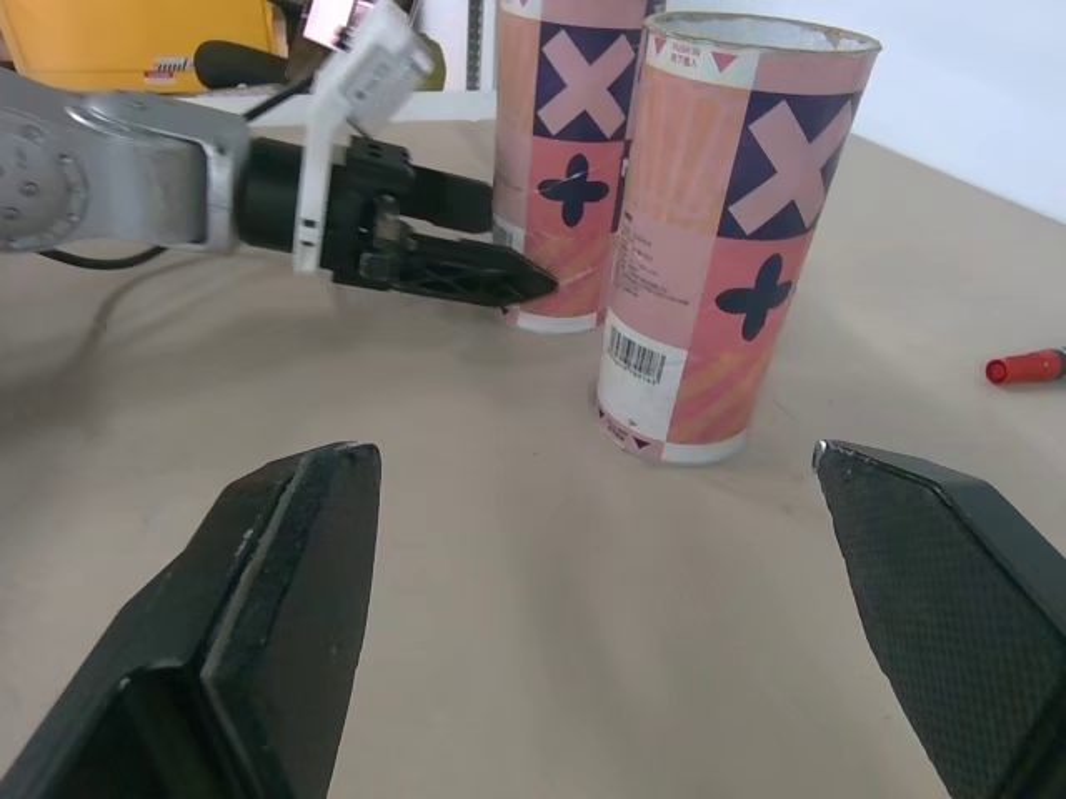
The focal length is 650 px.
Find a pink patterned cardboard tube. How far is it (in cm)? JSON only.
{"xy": [750, 99], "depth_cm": 17.5}
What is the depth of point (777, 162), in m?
0.183
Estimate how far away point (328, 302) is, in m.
0.324
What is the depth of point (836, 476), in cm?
9.6
